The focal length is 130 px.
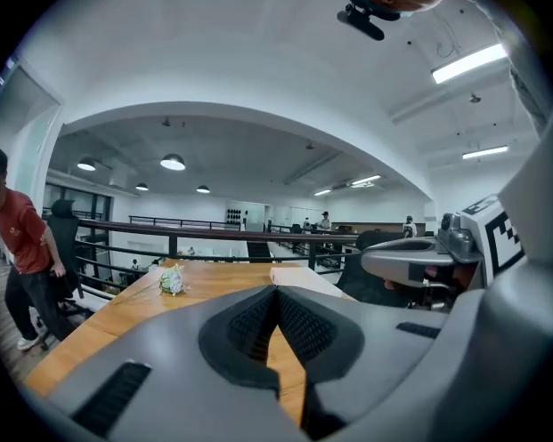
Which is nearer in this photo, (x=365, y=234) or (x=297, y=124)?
(x=365, y=234)

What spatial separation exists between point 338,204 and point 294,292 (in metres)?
6.172

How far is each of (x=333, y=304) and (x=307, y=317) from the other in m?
0.018

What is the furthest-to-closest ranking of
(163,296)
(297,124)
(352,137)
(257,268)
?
1. (352,137)
2. (297,124)
3. (257,268)
4. (163,296)

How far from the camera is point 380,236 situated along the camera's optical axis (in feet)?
2.208

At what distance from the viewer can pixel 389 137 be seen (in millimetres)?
1852

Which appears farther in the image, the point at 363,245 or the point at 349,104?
the point at 349,104

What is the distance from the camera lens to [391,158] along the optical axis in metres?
1.793

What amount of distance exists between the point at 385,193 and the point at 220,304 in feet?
18.232

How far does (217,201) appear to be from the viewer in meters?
5.164

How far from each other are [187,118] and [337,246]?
4235 mm

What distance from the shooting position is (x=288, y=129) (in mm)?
1302

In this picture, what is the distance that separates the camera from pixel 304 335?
7.1cm

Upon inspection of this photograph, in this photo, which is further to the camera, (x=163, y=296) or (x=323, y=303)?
(x=163, y=296)

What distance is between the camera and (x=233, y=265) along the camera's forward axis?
87.2 centimetres

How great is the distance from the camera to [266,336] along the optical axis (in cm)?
8.8

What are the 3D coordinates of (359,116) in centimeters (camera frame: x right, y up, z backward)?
(126.9, 161.1, -156.1)

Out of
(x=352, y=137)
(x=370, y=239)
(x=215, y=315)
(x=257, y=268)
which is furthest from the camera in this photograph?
(x=352, y=137)

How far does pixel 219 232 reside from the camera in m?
0.992

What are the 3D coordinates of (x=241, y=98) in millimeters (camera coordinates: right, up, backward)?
(-329, 1170, -996)

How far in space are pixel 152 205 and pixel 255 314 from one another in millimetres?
6598

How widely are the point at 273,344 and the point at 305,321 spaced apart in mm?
339

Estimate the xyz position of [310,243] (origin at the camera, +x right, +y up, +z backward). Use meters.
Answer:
(0.329, -0.217, -1.283)
